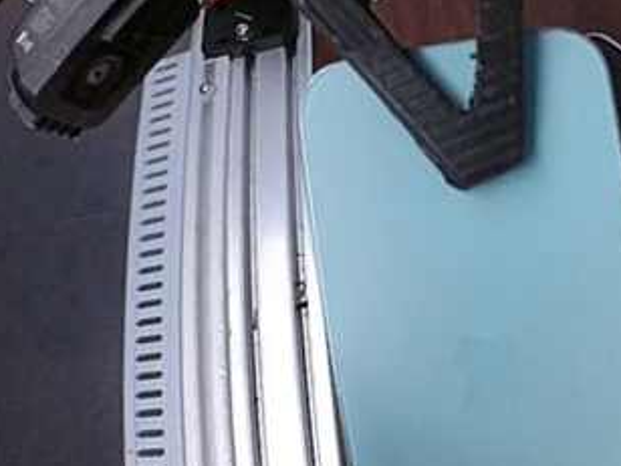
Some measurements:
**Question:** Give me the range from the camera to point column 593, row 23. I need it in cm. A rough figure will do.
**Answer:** About 39 cm

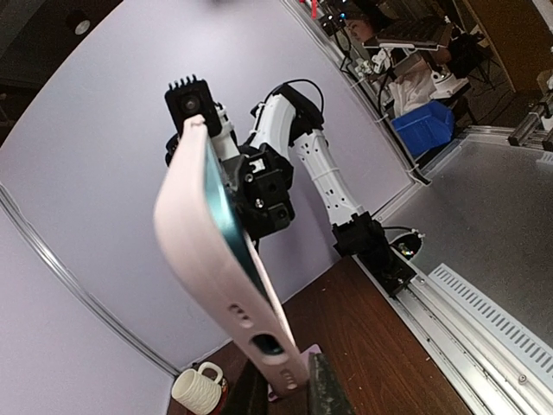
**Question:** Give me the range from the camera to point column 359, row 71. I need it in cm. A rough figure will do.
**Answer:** About 67 cm

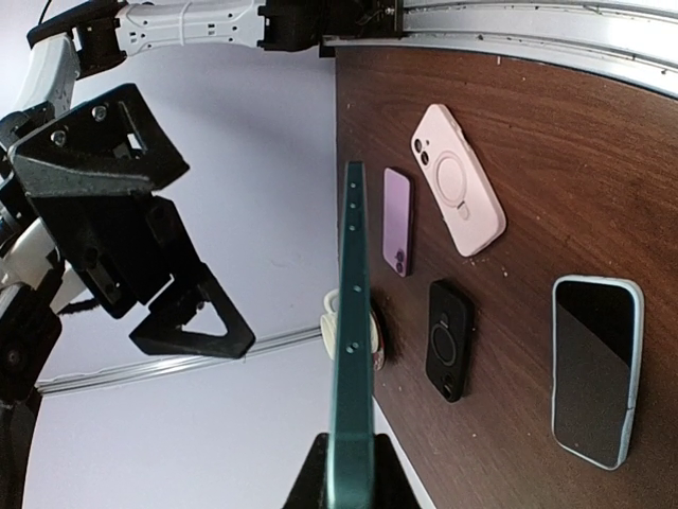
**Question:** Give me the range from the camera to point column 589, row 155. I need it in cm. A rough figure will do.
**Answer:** About 20 cm

